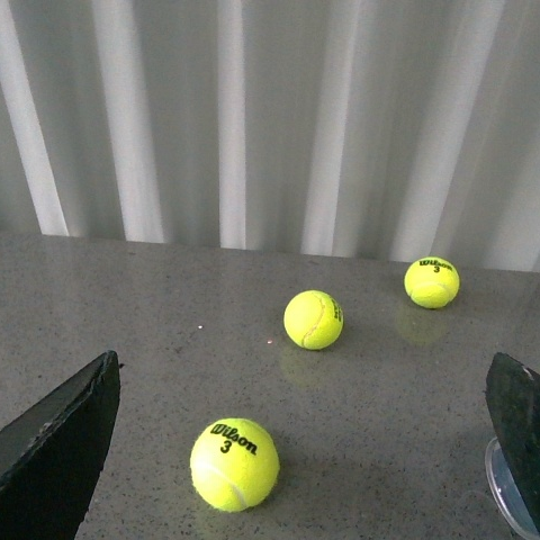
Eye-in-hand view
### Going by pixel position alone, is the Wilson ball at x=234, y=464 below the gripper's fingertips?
yes

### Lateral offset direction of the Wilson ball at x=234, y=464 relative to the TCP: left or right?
left

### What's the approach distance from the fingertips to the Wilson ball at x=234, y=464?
around 5.4 in

